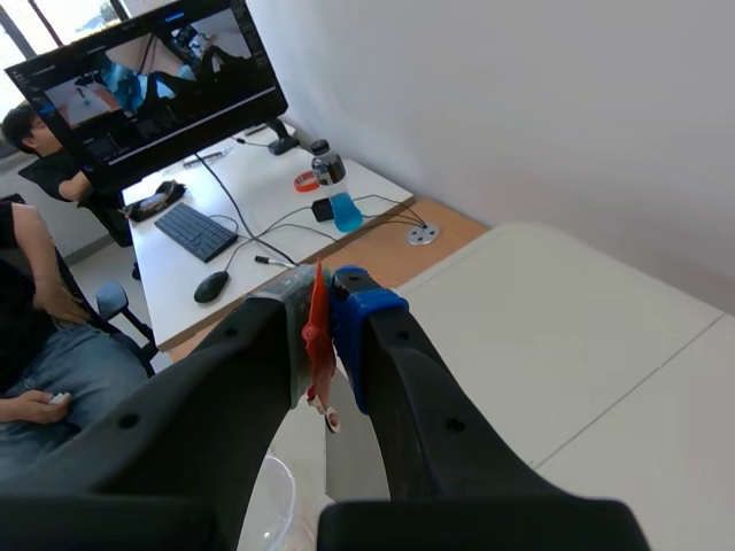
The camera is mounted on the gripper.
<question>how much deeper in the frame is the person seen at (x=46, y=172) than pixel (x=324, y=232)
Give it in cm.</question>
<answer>111.4</answer>
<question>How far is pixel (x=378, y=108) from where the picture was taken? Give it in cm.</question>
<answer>111.0</answer>
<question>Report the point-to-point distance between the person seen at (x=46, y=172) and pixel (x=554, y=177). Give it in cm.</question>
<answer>248.1</answer>
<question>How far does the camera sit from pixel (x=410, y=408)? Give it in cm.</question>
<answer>7.1</answer>
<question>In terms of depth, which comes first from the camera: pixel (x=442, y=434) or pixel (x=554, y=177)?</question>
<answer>pixel (x=442, y=434)</answer>
